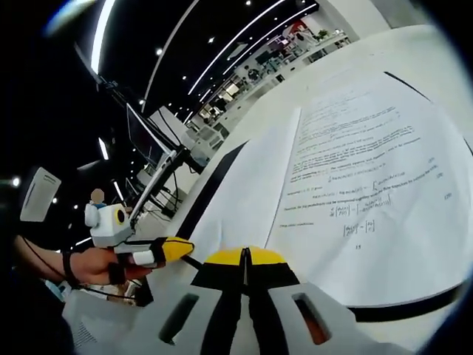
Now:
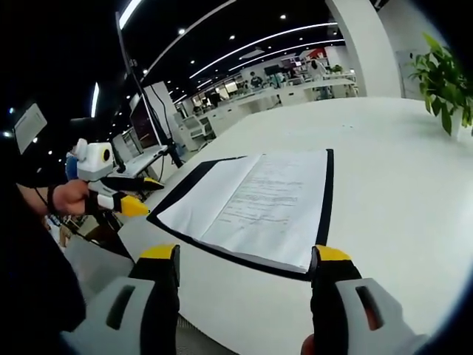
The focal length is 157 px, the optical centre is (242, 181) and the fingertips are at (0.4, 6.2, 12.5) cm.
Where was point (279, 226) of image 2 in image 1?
[433, 185]
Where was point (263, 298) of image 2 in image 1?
out of view
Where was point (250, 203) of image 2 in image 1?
[333, 169]
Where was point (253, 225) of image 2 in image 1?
[373, 213]
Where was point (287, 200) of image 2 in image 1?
[399, 137]
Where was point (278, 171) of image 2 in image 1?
[343, 110]
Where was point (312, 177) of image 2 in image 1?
[400, 96]
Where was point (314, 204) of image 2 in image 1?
[443, 126]
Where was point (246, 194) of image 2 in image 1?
[315, 158]
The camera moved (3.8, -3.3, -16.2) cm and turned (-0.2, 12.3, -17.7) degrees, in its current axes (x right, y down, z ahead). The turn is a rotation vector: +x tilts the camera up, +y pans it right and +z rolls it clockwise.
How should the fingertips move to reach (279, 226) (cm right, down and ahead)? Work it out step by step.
Match in image 1: (433, 185)
Lens distortion: too large to triangulate
Depth by eye: about 22.0 cm
Right of the camera: about 5.4 cm
Down from the camera: about 6.6 cm
Offset = (right, down, depth) - fingertips = (5.4, 6.6, 22.0) - (0.4, 6.2, 12.5) = (5.0, 0.4, 9.5) cm
If I closed now, would that point be between the fingertips? no
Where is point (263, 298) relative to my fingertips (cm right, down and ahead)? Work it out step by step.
Match in image 1: out of view, so can't triangulate
Depth by eye: about 14.9 cm
Right of the camera: about 2.5 cm
Down from the camera: about 14.1 cm
Offset = (right, down, depth) - fingertips = (2.5, 14.1, 14.9) - (0.4, 6.2, 12.5) = (2.1, 7.9, 2.4) cm
If I closed now, would that point be between the fingertips? no
